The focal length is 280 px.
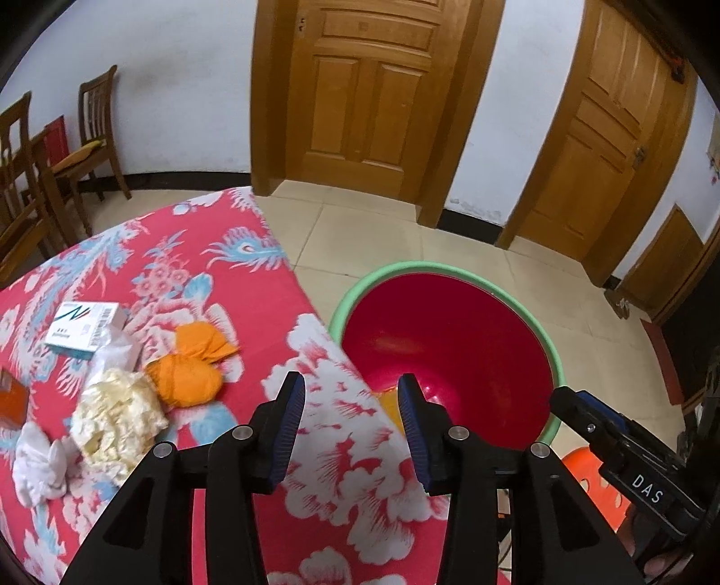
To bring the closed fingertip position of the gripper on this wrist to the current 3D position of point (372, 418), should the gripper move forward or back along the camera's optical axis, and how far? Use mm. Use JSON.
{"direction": "forward", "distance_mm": 42}

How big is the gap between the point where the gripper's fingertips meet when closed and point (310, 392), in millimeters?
60

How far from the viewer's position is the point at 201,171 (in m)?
1.244

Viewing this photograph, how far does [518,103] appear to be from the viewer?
77.0cm

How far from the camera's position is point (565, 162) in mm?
1028

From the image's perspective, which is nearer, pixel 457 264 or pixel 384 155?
pixel 457 264

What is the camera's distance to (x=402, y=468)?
152 mm

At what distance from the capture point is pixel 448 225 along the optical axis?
1314 mm

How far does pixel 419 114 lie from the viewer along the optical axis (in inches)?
42.88

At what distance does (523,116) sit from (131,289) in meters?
1.377

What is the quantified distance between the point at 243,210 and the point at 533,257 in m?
1.604

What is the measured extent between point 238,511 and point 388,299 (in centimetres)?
28.0

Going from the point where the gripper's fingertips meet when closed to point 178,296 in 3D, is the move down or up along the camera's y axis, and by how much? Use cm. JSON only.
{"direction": "up", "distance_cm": 4.5}

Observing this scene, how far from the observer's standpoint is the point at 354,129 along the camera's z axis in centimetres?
120.2

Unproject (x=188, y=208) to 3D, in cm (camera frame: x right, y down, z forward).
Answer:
(-21.3, -12.9, 29.6)

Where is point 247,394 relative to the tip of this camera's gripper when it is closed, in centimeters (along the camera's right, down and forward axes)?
(-7.0, 2.3, 3.8)

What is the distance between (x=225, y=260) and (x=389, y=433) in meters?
0.210

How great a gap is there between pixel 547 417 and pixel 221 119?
5.093 ft

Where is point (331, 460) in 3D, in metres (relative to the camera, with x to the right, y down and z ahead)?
(-0.014, 0.092, 0.151)

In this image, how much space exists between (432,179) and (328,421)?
1279 millimetres

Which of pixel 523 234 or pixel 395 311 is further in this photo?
pixel 523 234

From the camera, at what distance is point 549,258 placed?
140.6 centimetres

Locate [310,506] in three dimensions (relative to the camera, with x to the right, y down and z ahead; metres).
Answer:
(-0.025, 0.115, 0.131)

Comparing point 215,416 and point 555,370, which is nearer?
point 215,416

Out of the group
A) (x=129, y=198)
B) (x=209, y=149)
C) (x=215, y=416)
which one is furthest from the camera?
(x=129, y=198)

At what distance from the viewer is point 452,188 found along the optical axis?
1.168 m

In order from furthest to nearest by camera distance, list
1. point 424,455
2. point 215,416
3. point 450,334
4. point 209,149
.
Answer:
point 209,149
point 450,334
point 215,416
point 424,455
